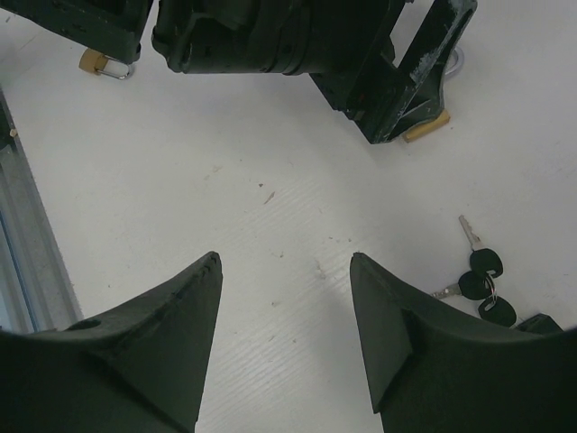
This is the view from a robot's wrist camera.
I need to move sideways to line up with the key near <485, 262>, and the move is 15.2 centimetres to the right.
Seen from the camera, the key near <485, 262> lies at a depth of 26.8 centimetres.
